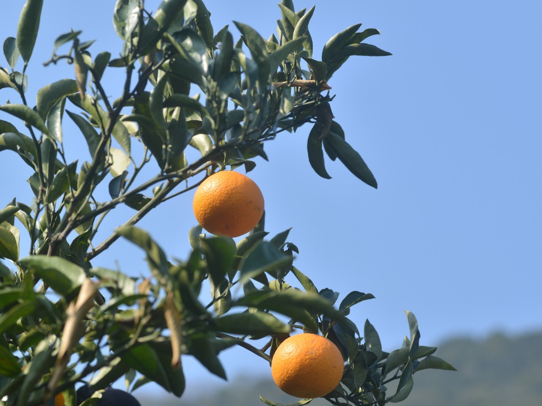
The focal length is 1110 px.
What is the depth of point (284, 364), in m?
1.120
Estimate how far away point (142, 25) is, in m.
1.008
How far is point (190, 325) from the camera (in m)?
0.882
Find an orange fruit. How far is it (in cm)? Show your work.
Location: (228, 204)
Edge pixels: (192, 203), (264, 205)
Size in pixels = sqrt((264 - 192)^2 + (205 - 203)^2) = 72 px
Actual size ≈ 7.3 cm
Distance = focal length * actual size / size in pixels = 1110 * 7.3 / 72 = 112.5 cm
